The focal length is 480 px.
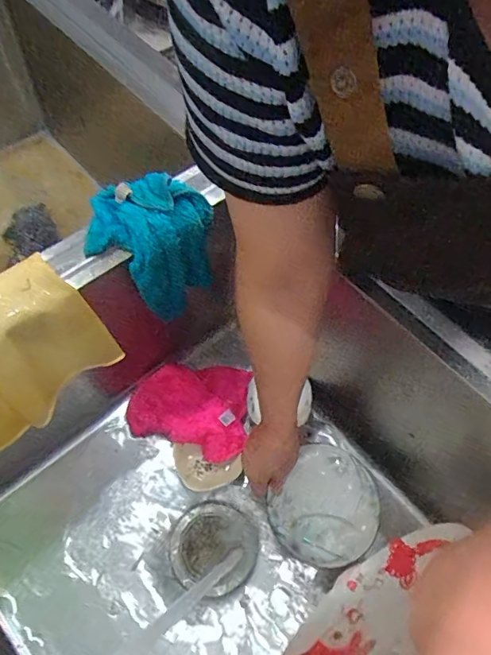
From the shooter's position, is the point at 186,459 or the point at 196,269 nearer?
the point at 196,269

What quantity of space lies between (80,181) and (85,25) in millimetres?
317

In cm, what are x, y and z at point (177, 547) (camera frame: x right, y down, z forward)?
(-8.9, 28.8, 62.2)

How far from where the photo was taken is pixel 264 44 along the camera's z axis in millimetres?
206

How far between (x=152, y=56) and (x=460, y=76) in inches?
25.87

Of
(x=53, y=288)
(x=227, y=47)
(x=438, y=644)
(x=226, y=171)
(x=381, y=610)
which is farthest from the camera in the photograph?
(x=53, y=288)

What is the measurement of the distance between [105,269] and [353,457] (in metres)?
0.425

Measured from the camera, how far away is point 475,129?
0.198 meters

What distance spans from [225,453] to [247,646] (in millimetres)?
228

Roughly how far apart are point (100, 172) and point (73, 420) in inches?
20.61

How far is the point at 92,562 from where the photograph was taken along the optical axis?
601 millimetres

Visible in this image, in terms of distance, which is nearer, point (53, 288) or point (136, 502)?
point (53, 288)

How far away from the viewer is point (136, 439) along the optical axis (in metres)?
0.674

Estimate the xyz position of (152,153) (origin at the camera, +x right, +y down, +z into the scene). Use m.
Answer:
(-0.200, -0.374, 1.019)

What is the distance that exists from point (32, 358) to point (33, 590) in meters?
0.316

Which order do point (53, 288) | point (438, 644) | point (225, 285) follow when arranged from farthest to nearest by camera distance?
1. point (225, 285)
2. point (53, 288)
3. point (438, 644)

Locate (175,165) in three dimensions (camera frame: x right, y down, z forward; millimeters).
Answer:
(-158, -366, 1077)

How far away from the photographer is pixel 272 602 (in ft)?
1.950

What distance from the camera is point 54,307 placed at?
18.08 inches

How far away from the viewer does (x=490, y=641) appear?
0.227m

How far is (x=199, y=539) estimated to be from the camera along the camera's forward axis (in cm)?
62.7

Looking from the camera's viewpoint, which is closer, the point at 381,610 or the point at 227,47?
the point at 227,47

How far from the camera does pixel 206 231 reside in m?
0.523
